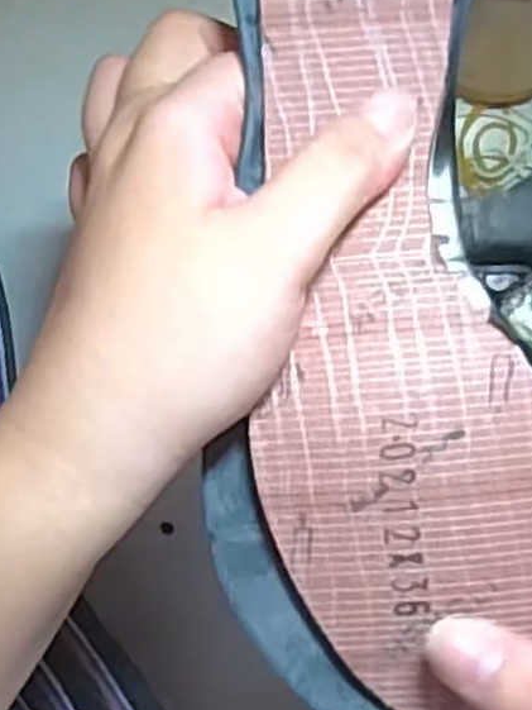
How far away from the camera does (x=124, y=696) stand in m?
0.38

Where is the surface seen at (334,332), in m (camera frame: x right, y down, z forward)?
(0.017, -0.006, 0.237)

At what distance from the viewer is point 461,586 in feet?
0.79

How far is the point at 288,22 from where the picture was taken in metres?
0.25

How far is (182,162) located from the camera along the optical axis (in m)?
0.22

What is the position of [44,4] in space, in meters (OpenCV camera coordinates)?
(-0.107, -0.169, 0.460)

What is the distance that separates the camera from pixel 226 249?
21.6cm

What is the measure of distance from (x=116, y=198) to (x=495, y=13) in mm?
231

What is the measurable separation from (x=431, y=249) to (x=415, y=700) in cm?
11.8

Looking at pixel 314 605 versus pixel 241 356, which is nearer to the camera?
pixel 241 356

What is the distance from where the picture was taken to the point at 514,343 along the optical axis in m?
0.23

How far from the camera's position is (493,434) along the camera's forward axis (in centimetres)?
23.1

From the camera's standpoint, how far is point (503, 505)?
234 mm

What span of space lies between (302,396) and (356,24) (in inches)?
3.92

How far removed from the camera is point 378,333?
0.23m

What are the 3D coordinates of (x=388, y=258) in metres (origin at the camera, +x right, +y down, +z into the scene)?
(0.031, -0.024, 0.241)

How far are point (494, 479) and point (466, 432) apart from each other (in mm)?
14

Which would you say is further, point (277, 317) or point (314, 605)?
point (314, 605)

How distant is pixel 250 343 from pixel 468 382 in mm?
55

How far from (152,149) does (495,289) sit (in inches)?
3.57
